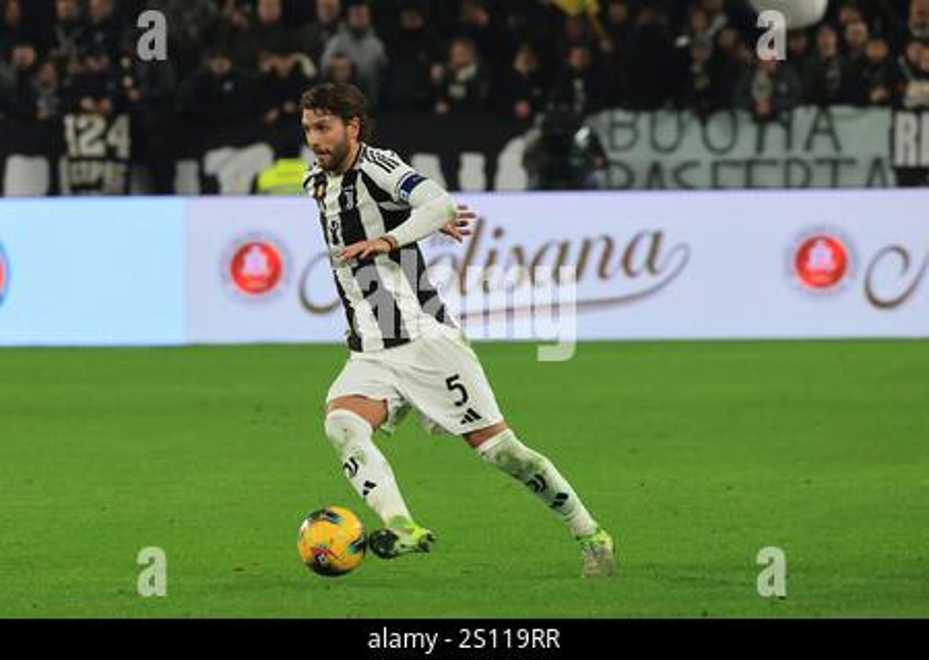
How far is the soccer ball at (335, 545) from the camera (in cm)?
876.6
